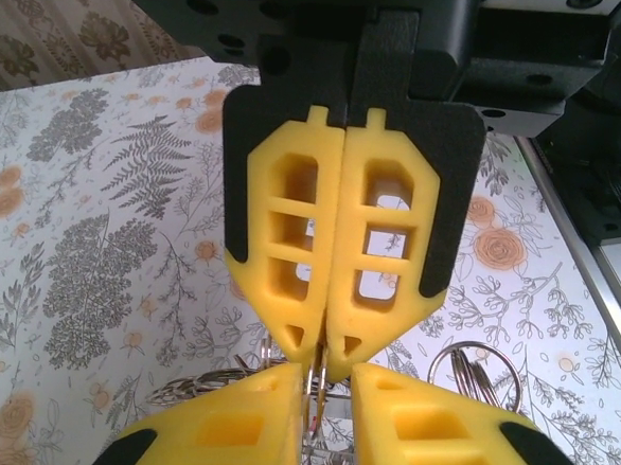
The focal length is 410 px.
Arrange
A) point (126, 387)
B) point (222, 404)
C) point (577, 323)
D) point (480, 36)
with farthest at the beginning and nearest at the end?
point (126, 387) > point (577, 323) > point (480, 36) > point (222, 404)

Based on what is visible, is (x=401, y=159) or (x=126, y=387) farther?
(x=126, y=387)

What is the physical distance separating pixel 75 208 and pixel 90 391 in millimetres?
199

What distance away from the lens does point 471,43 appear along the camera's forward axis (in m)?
0.08

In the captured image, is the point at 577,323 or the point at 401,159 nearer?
the point at 401,159

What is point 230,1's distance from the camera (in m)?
0.08

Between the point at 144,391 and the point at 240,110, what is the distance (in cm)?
28.5

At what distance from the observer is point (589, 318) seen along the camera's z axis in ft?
0.94

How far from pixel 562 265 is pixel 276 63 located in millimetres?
307

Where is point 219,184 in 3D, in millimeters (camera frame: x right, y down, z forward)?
(-90, -48, 415)

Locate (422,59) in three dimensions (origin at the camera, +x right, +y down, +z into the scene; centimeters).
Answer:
(2.1, -3.2, 7.5)

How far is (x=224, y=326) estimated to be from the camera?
32.8 cm

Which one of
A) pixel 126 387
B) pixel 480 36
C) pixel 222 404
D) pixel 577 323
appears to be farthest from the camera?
pixel 126 387

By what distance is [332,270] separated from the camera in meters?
0.09

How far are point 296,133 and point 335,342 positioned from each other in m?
0.05

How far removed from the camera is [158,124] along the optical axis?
1.591 ft

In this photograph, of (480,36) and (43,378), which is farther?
(43,378)

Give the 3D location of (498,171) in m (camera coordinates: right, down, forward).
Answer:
(0.172, -0.056, 0.372)

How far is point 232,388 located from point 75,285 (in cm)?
35.4

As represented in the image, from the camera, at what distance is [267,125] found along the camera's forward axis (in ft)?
0.28

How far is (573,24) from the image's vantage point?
9.1 centimetres

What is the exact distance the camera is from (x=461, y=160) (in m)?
0.08

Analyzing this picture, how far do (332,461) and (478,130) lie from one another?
0.25 m
